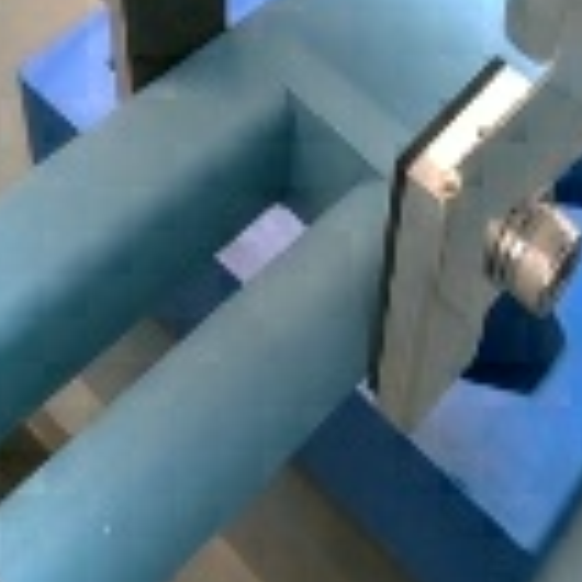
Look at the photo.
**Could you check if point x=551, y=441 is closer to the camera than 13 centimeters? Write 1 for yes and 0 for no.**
0

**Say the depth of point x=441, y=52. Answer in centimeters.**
16.0

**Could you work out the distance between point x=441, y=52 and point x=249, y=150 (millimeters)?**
38

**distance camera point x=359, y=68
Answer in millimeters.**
157

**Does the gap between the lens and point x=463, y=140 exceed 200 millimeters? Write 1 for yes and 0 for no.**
0

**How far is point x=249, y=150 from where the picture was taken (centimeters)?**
15.2

